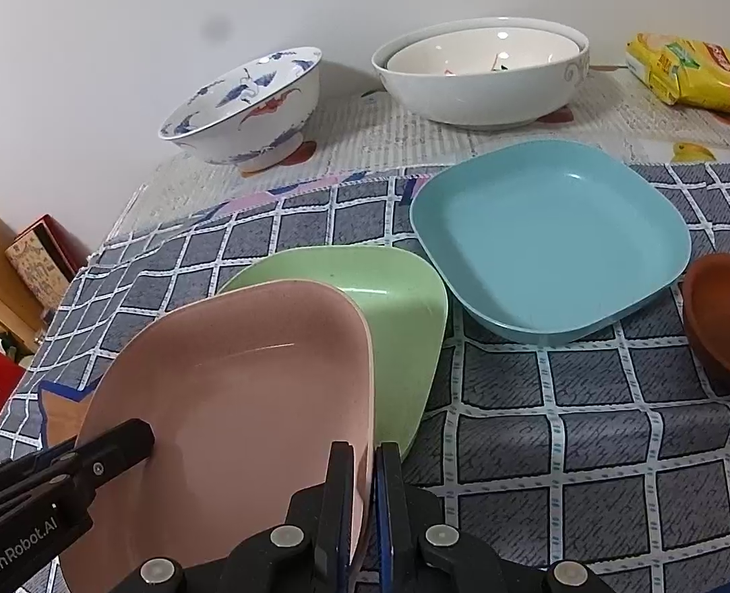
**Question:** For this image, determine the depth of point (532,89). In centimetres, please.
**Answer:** 26.1 centimetres.

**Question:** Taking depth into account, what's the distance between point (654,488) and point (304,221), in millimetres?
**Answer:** About 264 millimetres, straight-line.

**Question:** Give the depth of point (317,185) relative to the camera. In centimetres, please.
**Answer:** I'd say 31.0 centimetres.

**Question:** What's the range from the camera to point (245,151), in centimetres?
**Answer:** Approximately 35.2 centimetres.

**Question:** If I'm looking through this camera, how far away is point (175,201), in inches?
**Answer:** The depth is 16.5 inches.

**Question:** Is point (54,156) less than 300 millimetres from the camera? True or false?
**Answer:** false

